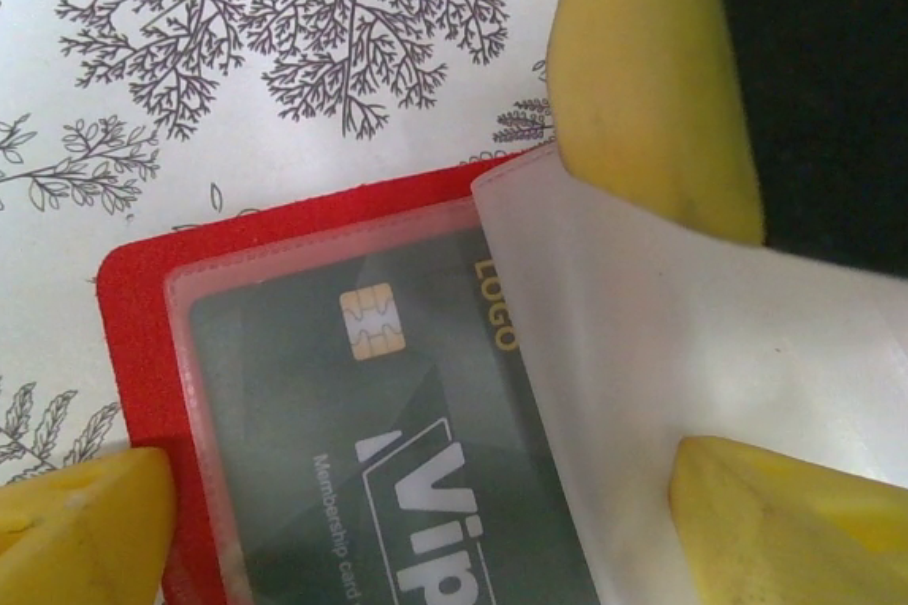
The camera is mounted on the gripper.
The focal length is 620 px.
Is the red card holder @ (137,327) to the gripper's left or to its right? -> left
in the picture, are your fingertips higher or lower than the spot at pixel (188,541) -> higher
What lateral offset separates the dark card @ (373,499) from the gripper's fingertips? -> left 0.8 centimetres
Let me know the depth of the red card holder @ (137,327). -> about 10.3 centimetres
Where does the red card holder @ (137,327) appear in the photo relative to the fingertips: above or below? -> above
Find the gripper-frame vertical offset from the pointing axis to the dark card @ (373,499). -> down 0.8 centimetres
